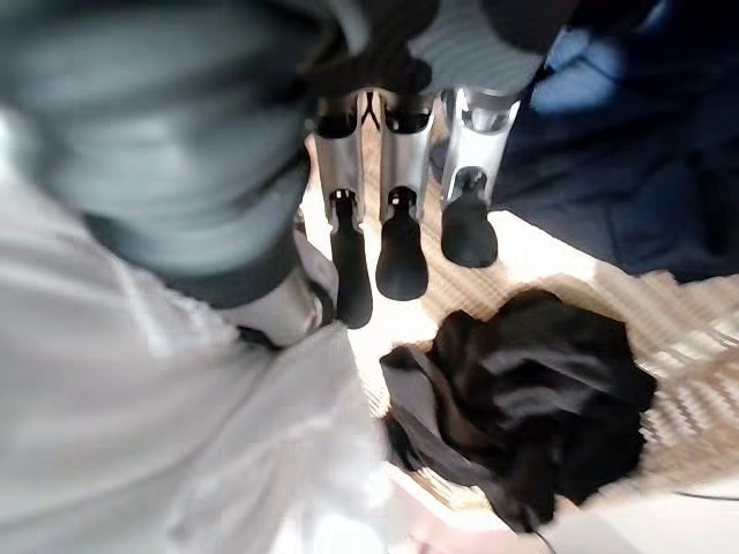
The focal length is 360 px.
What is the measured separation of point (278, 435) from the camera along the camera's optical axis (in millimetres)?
97

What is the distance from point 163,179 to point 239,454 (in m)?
0.066

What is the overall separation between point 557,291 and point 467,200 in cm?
20.2

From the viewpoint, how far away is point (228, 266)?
75 millimetres

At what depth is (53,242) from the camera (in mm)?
66

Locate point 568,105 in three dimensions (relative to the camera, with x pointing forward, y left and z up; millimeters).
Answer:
(162, -96, 84)

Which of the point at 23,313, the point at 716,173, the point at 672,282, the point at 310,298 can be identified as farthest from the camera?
the point at 672,282

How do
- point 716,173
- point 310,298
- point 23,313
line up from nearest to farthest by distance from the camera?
point 23,313, point 310,298, point 716,173

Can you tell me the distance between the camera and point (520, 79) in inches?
3.01

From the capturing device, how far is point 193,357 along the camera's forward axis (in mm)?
83

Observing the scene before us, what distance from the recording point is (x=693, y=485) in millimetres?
234

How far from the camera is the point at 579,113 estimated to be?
0.531 ft

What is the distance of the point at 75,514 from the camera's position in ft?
0.209

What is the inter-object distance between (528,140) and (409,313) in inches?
8.04

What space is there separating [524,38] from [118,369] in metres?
0.098

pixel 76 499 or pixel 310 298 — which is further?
pixel 310 298

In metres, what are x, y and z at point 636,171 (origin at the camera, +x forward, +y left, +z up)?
(0.162, -0.126, 0.055)

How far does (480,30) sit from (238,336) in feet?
0.268

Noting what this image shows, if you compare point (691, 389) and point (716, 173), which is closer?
point (716, 173)

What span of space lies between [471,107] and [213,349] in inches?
3.38

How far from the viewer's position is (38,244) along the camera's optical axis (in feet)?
0.213

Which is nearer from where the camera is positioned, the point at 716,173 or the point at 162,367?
the point at 162,367

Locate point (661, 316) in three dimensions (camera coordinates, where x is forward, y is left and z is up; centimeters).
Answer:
(25.8, -21.8, -1.6)
